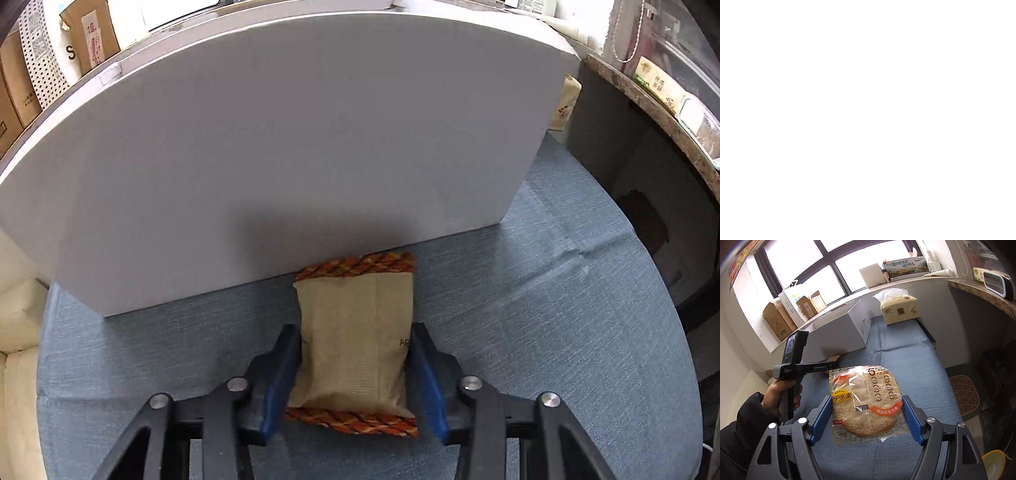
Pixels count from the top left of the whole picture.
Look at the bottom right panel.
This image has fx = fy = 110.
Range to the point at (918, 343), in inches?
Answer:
10.2 in
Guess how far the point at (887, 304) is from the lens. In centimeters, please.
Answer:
34.3 cm
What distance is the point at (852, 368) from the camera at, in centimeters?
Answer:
13.4 cm
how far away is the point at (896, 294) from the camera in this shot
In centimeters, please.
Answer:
33.4 cm
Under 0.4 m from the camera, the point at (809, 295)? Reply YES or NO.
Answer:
NO
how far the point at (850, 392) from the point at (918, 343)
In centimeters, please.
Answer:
22.2 cm
